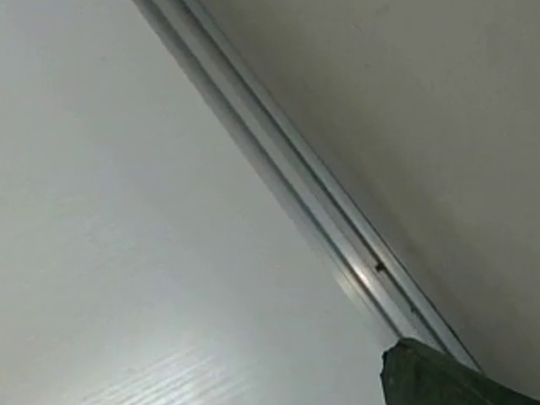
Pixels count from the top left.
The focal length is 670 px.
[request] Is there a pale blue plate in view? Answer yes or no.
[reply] No.
